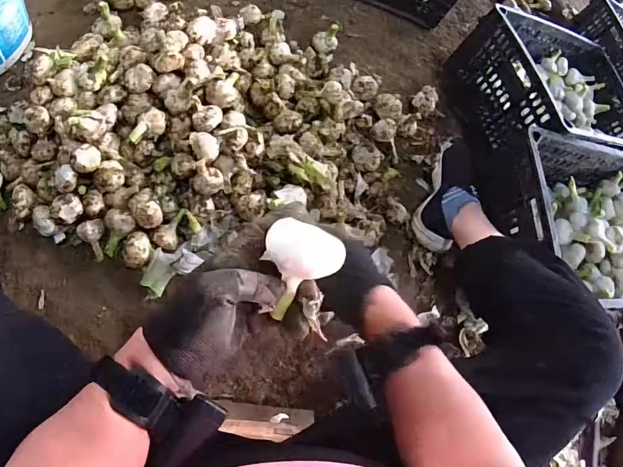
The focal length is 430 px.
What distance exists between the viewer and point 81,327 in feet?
1.891

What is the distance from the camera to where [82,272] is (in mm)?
600

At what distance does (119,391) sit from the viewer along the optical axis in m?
0.281

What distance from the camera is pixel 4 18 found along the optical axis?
55.2 cm

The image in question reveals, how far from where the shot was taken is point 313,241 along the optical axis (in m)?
0.318

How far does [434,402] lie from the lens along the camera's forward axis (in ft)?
1.045

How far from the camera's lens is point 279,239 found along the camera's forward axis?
312 mm

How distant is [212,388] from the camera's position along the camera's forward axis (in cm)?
59.9
